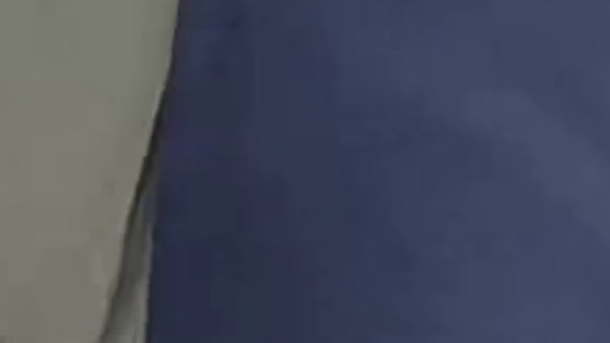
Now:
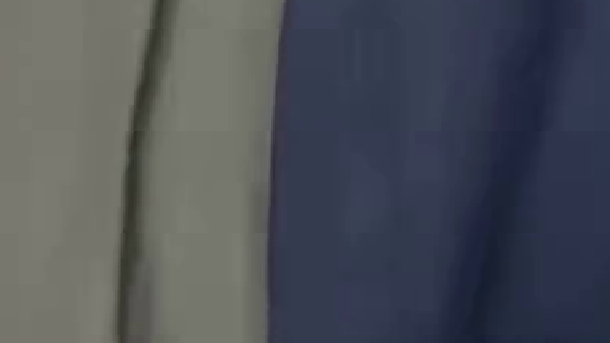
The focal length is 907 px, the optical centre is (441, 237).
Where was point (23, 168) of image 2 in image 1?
[72, 136]
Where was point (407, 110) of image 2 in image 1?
[335, 151]
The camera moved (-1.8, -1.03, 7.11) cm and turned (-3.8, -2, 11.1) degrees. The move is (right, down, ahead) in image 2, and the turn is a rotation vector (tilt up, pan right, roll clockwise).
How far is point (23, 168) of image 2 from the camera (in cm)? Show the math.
In image 1: (72, 136)
Lens distortion: too large to triangulate
Depth ≈ 14.0 cm
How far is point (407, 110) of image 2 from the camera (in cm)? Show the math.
In image 1: (335, 151)
Lens distortion: small
With the camera's turn undone = (335, 151) rotated by (3.8, 2, -11.1) degrees = (346, 110)
Disparity in x = 346 - 407 = -61 px
Pixels from centre = 346 - 441 = -95 px
Depth = (focal length * move right - pixels from centre * move ahead) / disparity = (907 * (-1.8) - (-95) * 7.11) / (-61) = (-1632.6 - (-675.45)) / (-61) = -957.15 / (-61) = 15.7 cm
